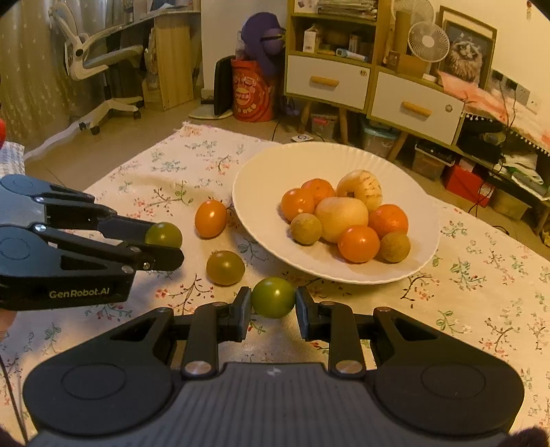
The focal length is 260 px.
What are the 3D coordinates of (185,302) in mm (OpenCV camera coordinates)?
(-72, 56, 198)

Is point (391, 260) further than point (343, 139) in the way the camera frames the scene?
No

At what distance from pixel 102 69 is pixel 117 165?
75.2 cm

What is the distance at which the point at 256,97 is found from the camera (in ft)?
3.83

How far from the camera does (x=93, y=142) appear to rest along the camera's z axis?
120.5 centimetres

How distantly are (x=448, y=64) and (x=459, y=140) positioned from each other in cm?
39.0

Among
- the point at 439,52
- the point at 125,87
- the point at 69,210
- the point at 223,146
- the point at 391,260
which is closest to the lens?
the point at 69,210

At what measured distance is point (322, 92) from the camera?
947mm

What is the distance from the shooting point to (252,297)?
5.78 inches

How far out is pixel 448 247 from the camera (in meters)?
0.24

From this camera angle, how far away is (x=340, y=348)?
0.07m

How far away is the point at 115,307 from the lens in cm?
18.4

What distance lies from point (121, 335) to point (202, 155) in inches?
13.12

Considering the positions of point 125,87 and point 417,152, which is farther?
point 125,87

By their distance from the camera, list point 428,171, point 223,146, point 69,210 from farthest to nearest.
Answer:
point 428,171 → point 223,146 → point 69,210

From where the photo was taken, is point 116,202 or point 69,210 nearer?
point 69,210

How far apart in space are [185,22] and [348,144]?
136.3cm

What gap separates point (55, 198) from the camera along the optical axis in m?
0.12

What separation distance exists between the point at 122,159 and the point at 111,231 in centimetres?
112.3

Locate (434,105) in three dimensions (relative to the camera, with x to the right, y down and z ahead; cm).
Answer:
(61.1, -48.6, 73.2)

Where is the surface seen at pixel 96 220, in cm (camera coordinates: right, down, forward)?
(-12.4, -1.0, 15.0)

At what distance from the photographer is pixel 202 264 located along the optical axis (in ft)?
0.74

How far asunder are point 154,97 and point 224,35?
0.64 meters
